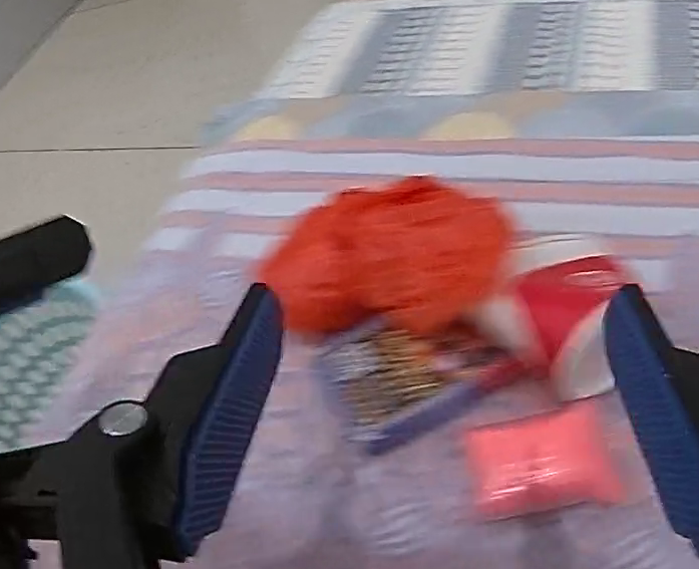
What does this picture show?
A gripper with dark jaws reaches toward a few colourful items, including a crumpled orange-red bundle and a small pink packet, lying on a patterned cloth.
Tell me the distance from the camera to the red cup seen at 567,314. Answer in a sentence.
The camera is separated from the red cup seen at 567,314 by 0.223 meters.
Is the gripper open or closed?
The gripper is open.
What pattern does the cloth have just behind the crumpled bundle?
Pink and white stripes
Check: the pink packet seen at 542,465 nearer than 0.3 meters to camera? True or false?
True.
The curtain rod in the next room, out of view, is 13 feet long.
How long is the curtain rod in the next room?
13 feet
